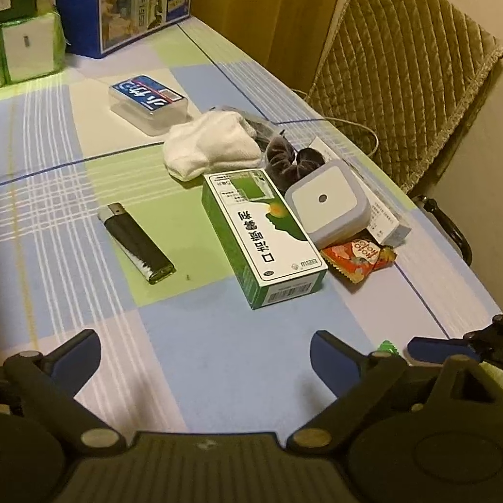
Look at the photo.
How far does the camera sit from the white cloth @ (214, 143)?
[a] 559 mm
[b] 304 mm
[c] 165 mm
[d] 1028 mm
[b]
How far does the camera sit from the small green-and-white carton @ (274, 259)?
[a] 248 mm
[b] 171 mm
[a]
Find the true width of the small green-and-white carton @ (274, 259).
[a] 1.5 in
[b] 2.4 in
[b]
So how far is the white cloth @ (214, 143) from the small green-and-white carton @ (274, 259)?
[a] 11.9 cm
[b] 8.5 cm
[a]
